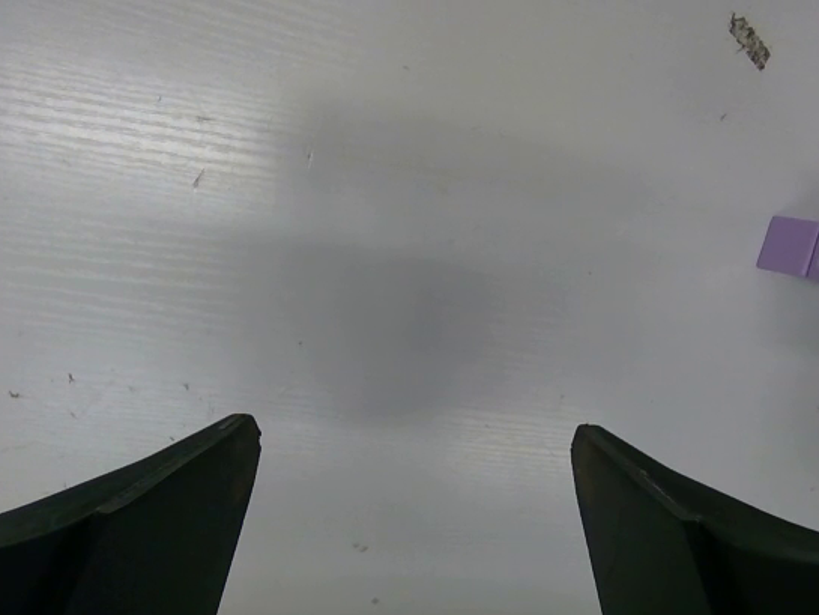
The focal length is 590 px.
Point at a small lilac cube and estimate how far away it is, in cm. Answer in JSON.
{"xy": [788, 247], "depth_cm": 32.1}
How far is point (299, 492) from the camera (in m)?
0.32
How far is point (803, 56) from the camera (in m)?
0.30
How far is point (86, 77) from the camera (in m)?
0.24
